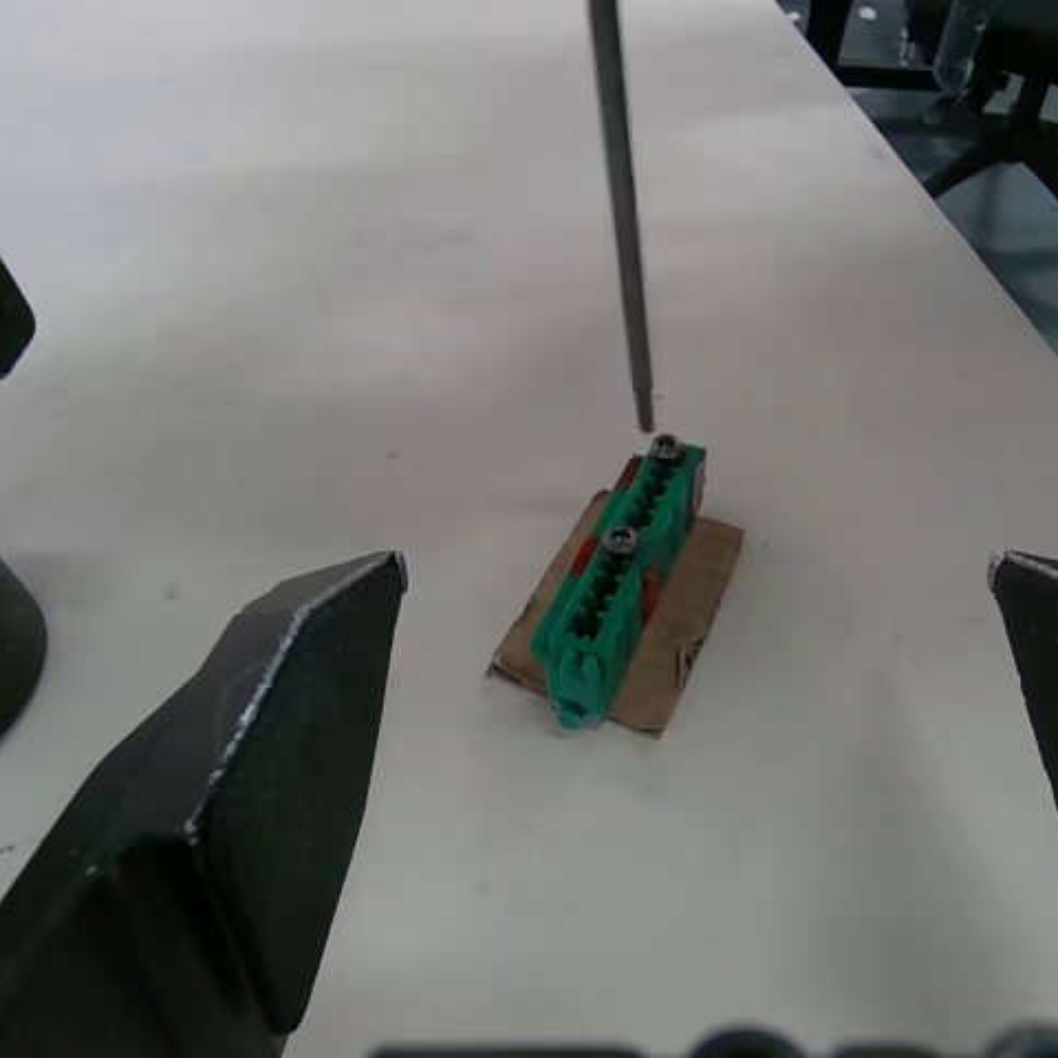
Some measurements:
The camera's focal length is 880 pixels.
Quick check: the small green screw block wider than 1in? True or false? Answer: false
